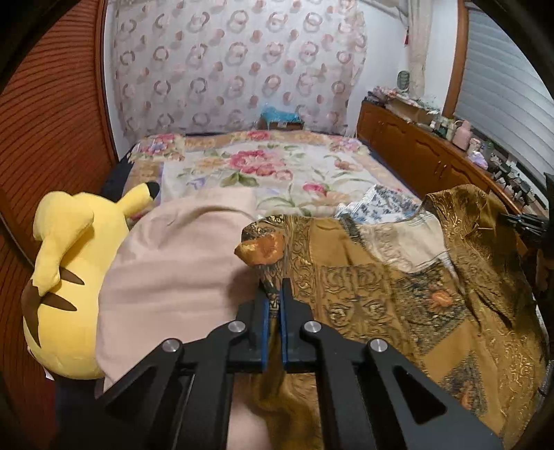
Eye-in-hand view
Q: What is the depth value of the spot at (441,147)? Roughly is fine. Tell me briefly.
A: About 107 cm from the camera.
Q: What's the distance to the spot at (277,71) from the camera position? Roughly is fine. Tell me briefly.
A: Roughly 147 cm.
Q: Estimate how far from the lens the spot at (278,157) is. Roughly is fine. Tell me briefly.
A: 101 cm, roughly.
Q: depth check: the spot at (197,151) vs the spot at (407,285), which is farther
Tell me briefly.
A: It would be the spot at (197,151).
